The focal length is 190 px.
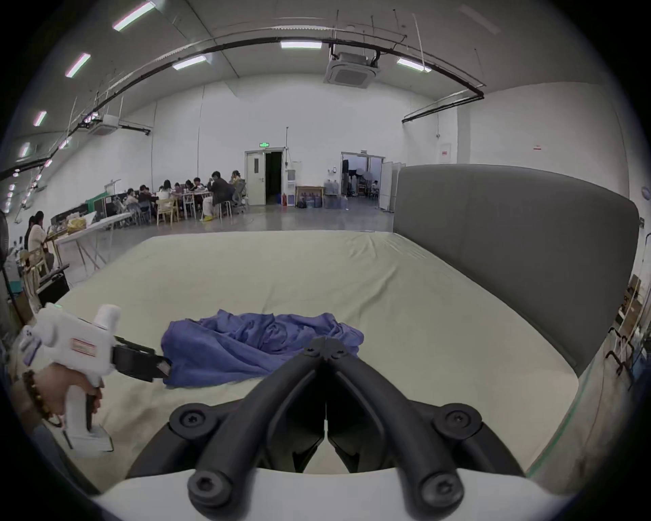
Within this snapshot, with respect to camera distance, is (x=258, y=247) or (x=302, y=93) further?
(x=302, y=93)

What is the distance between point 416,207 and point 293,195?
625.3 cm

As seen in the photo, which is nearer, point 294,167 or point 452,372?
point 452,372

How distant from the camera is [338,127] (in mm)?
6105

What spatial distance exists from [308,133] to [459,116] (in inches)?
242.58

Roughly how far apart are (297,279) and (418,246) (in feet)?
2.616

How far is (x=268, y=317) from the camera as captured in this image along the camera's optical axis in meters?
0.379

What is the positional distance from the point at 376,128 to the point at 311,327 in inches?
321.99

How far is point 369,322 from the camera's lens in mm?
463

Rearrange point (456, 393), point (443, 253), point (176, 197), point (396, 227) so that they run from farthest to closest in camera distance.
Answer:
1. point (176, 197)
2. point (396, 227)
3. point (443, 253)
4. point (456, 393)

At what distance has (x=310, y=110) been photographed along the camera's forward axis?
5.690 metres

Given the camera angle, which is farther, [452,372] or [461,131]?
[461,131]

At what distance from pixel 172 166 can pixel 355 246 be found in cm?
855.4

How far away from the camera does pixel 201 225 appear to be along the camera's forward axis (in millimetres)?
3817

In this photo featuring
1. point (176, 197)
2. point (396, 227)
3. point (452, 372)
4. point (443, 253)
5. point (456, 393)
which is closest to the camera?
point (456, 393)

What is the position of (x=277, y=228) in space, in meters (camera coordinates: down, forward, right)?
(-0.648, 3.769, -0.966)

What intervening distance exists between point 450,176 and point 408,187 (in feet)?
1.324

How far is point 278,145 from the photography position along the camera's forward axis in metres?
6.080

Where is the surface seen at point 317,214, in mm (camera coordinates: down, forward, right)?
(-1339, 5454, -232)

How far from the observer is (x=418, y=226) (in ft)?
3.574

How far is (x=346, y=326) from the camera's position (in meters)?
0.377

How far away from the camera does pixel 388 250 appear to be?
3.195 feet

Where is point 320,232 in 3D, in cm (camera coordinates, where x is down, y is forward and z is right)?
(-18.7, 125.7, -2.8)
